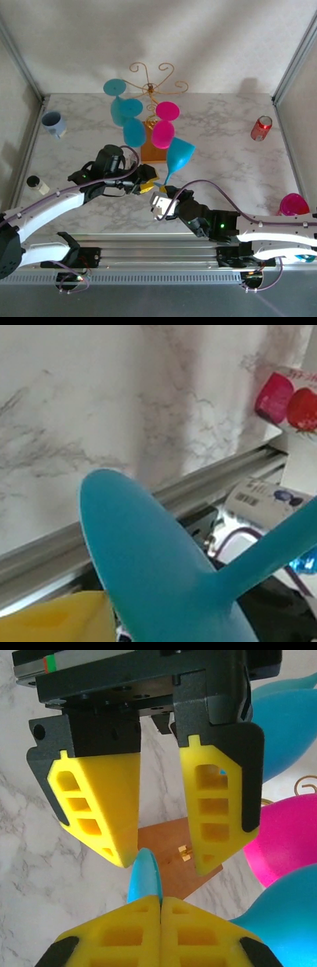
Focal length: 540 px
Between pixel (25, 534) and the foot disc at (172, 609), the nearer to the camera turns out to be the foot disc at (172, 609).
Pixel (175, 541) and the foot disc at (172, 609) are 0.022 meters apart.
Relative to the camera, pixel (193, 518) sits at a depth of 0.537 meters.
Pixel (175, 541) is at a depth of 0.122 meters.
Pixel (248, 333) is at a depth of 0.478 meters.
